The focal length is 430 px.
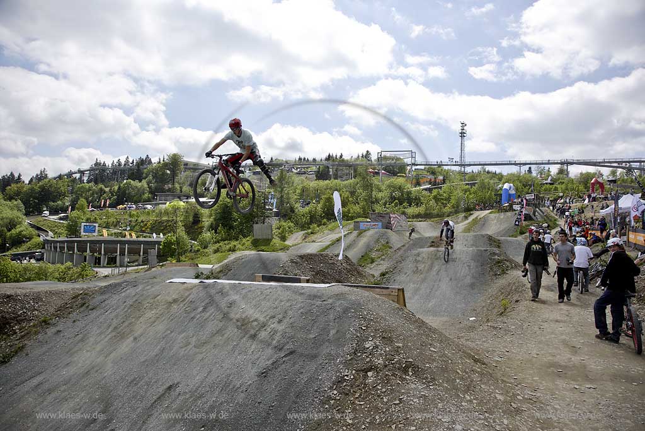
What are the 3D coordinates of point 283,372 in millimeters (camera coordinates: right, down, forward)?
(-731, 2960, 8062)

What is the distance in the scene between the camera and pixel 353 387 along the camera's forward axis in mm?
7145

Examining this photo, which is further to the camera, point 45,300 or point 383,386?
point 45,300

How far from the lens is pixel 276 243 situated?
4331cm

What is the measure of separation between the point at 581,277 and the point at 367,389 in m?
11.5

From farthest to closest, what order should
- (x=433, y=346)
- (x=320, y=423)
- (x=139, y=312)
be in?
(x=139, y=312) > (x=433, y=346) > (x=320, y=423)

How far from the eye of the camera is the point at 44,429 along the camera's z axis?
9.08 metres

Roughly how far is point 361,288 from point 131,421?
7.31m

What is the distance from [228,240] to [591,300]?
141 feet

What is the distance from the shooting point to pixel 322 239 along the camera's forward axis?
55875 mm

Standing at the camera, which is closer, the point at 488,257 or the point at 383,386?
the point at 383,386

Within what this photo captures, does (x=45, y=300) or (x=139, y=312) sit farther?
(x=45, y=300)

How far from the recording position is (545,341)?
413 inches

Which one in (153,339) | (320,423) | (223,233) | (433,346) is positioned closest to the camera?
(320,423)

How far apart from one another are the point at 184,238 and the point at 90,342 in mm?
42101

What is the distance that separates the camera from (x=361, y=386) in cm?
710

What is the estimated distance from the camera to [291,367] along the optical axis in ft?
26.7

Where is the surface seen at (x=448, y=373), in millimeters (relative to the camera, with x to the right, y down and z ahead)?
(2188, 2739, 7402)

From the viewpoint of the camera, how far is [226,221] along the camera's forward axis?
51938 millimetres

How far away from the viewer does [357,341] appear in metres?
8.09

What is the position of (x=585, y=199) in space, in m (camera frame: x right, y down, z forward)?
(40.28, -2.41, 65.44)

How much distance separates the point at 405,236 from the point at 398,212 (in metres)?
31.5

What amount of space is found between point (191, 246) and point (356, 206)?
26822 mm
